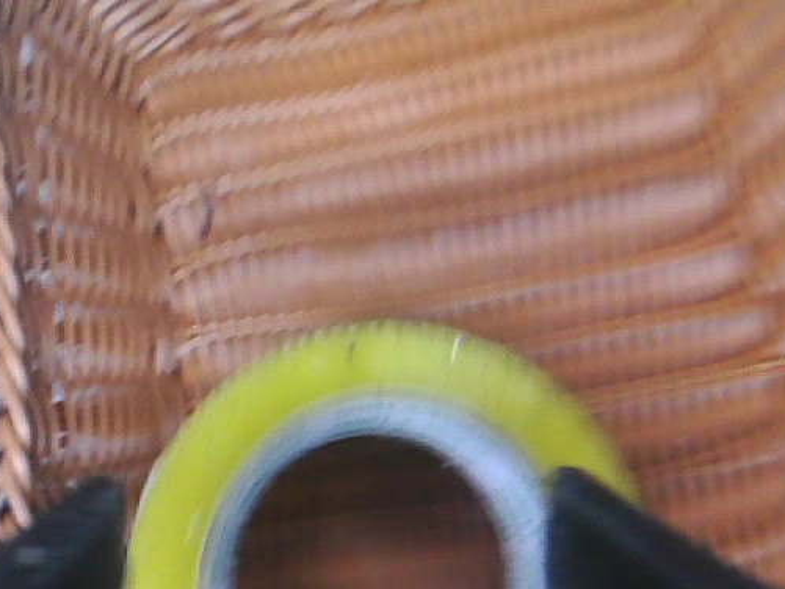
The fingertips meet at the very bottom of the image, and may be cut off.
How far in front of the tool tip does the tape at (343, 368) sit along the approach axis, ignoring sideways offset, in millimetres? 70mm.
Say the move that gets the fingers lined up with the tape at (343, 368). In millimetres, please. Right by 5mm / up by 3mm.
